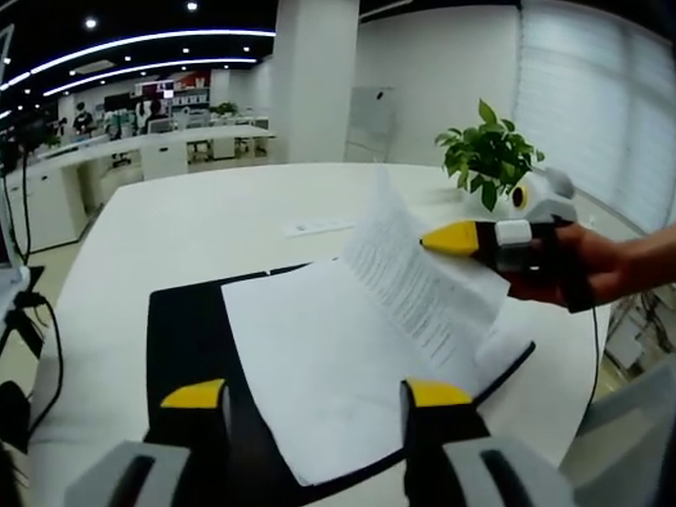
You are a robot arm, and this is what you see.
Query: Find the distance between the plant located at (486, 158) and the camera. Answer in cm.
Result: 76
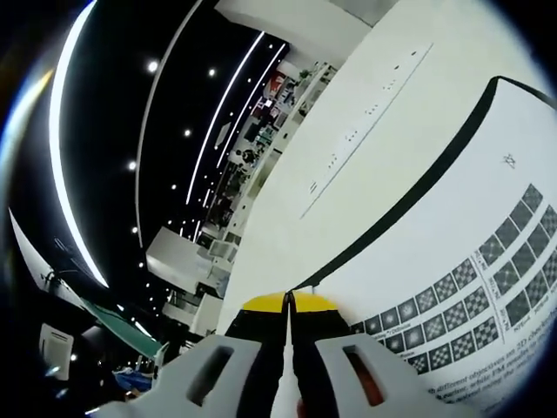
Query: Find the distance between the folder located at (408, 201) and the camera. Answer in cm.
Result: 8
